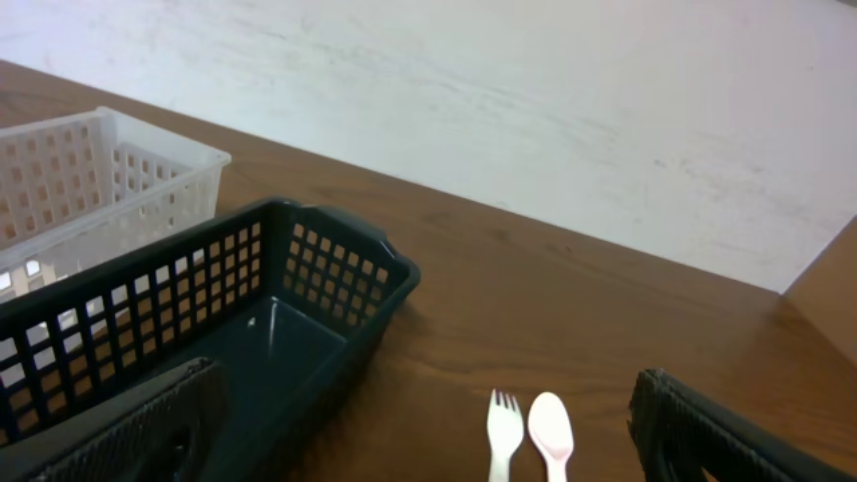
In this wrist-camera shot, is the fork at <504, 425> to the right or the left of the black basket at <268, 308>?
right
Relative to the photo, should the fork at <504, 425> be pushed down or up so it arrives at the black basket at <268, 308>?
up
